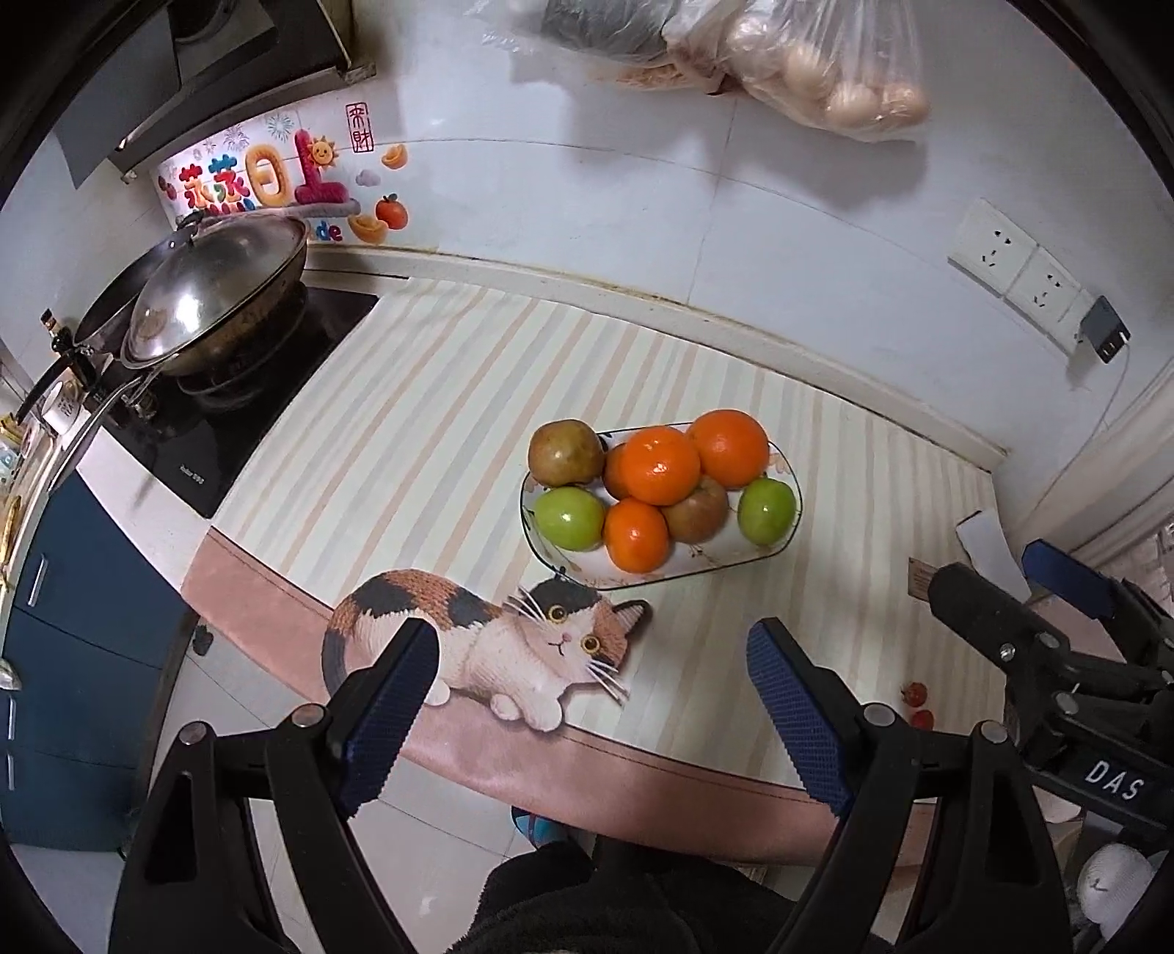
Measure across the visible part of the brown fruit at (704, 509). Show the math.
True size ≈ 6.0 cm
Edges: (671, 535), (726, 492)
Size in pixels = √((726 - 671)² + (535 - 492)²) = 70 px
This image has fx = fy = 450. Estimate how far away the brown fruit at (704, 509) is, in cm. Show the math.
Depth = focal length · true size / size in pixels = 450 · 6.0 / 70 = 38.6 cm
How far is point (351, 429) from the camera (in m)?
0.464
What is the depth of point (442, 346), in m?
0.532
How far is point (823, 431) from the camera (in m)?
0.504
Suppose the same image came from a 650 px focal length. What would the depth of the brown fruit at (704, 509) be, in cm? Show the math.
Depth = focal length · true size / size in pixels = 650 · 6.0 / 70 = 55.7 cm
